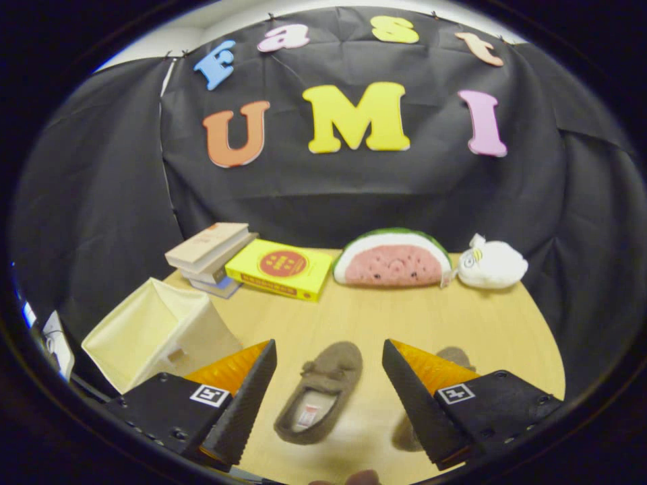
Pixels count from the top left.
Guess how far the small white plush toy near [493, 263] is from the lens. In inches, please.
16.2in
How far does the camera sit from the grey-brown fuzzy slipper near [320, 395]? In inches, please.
10.0in
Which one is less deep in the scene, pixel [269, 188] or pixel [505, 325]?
pixel [505, 325]
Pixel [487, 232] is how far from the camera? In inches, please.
26.6in
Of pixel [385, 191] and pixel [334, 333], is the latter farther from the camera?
no
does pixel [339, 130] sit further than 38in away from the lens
no
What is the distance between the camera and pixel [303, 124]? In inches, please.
26.5in
